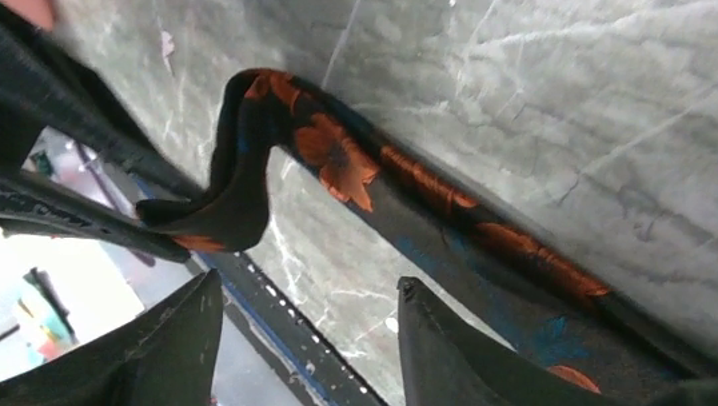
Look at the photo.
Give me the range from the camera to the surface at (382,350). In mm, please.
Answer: Roughly 270 millimetres
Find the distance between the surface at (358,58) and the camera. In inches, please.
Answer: Roughly 7 inches
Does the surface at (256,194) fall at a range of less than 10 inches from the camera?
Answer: Yes
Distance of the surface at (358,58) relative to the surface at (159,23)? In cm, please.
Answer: Roughly 15 centimetres
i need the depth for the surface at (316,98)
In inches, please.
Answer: Roughly 8 inches
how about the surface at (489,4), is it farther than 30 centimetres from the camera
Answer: No
